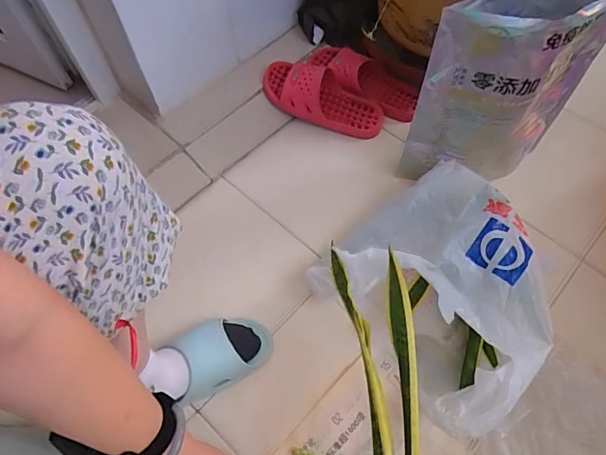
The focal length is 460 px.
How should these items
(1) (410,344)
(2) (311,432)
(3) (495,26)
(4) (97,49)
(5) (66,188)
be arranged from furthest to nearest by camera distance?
(4) (97,49)
(2) (311,432)
(3) (495,26)
(1) (410,344)
(5) (66,188)

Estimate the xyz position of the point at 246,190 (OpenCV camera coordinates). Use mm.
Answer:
(-104, -69, 851)

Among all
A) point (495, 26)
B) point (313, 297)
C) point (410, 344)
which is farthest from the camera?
point (313, 297)

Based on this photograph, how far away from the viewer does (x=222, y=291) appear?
755 millimetres

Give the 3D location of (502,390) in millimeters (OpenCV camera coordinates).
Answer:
(236, 192, 529)

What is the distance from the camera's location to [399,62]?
0.888 meters

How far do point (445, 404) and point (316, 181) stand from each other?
0.455m

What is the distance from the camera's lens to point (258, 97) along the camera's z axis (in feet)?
2.993

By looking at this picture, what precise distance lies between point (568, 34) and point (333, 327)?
1.680ft

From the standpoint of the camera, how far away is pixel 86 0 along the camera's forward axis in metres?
0.728

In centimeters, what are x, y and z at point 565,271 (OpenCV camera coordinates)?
(44.5, 7.3, 75.2)

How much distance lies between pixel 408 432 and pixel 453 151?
0.480 meters

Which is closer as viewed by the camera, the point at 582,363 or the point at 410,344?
the point at 410,344

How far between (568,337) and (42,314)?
71.8cm

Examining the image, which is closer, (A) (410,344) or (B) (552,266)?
(A) (410,344)

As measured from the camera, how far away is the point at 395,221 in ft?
2.390

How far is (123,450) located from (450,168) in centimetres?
59.7

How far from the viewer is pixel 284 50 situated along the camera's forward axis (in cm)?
94.3

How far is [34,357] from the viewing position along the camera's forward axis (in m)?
0.313

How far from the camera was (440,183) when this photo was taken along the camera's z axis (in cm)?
72.0

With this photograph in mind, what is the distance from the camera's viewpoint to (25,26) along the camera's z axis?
815 mm

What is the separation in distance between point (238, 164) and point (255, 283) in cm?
24.5

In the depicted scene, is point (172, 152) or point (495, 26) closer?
point (495, 26)
